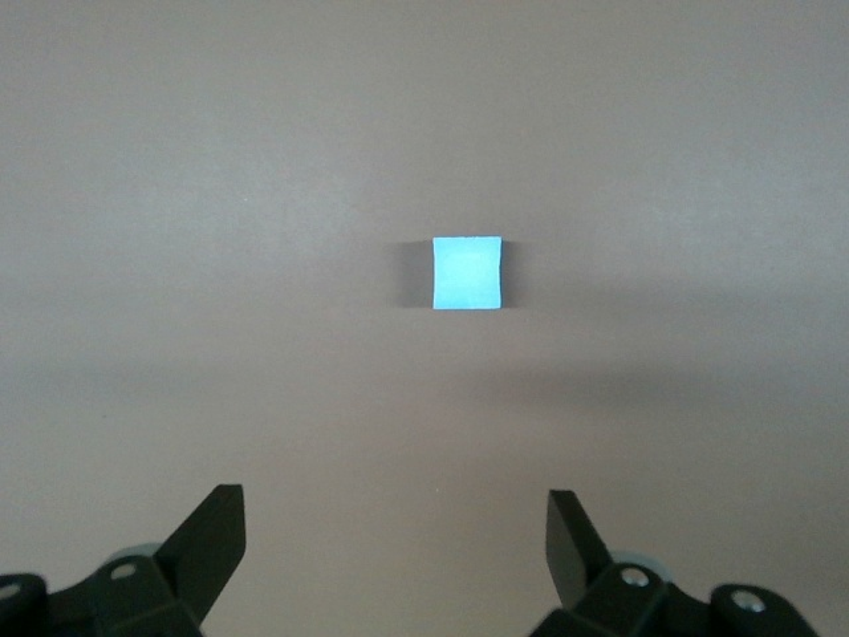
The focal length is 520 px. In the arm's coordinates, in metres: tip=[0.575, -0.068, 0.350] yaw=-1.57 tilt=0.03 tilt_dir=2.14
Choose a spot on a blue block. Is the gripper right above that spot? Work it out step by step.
Blue block: at (467, 274)
Going straight down, the gripper lands at: (427, 350)
Error right in the picture: about 0.037 m
Error up in the picture: about 0.076 m
Picture right, in the arm's axes = (cos(yaw), sin(yaw)) = (cos(-1.57), sin(-1.57)) = (0.001, -1.000)
Picture up, in the arm's axes = (-sin(yaw), cos(yaw)) = (1.000, 0.001)
Move = error right * picture right + error up * picture up = 0.037 * (0.001, -1.000) + 0.076 * (1.000, 0.001) = (0.076, -0.037) m
Target = tip + move = (0.575, -0.068) + (0.076, -0.037) = (0.651, -0.105) m
Distance to move = sqrt(0.076^2 + (-0.037)^2) = 0.085 m
Lined up (within 0.02 m)? 0.085 >= 0.02, so no
